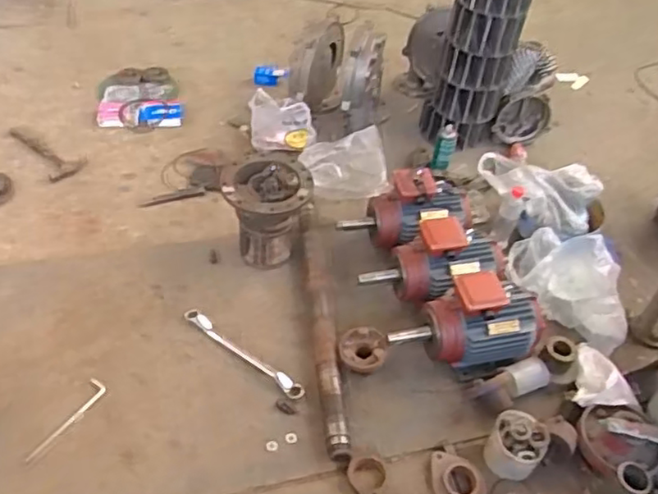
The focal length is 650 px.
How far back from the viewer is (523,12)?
6.596 ft

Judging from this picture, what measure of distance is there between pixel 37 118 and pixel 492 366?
5.400 ft

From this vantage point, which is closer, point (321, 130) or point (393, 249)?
point (393, 249)

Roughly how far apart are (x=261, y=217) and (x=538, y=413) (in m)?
0.822

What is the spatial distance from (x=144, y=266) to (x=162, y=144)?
23.74 inches

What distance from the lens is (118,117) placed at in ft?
7.154

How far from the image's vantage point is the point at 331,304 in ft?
5.585

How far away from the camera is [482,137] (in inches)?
92.73

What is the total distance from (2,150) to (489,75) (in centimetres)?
155.7

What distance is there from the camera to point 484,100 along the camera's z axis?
214.5 cm

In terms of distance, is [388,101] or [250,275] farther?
[388,101]

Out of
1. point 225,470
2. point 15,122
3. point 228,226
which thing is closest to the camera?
point 225,470

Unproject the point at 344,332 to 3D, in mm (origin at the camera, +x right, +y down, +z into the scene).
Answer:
(38, 212, 1597)

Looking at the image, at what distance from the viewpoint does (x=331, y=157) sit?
6.908 ft

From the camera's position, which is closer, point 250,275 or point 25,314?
point 25,314

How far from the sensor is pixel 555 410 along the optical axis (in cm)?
153.9

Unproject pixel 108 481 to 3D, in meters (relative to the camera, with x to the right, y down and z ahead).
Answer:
(-0.455, 0.483, 1.332)

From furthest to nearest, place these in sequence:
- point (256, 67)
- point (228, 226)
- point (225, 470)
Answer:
point (256, 67) > point (228, 226) > point (225, 470)

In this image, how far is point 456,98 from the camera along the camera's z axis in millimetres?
2161

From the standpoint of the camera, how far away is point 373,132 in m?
2.139

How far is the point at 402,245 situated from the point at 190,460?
746 mm

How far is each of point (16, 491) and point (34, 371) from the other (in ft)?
0.936

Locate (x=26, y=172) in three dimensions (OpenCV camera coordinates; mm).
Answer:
(-916, -225, 1955)
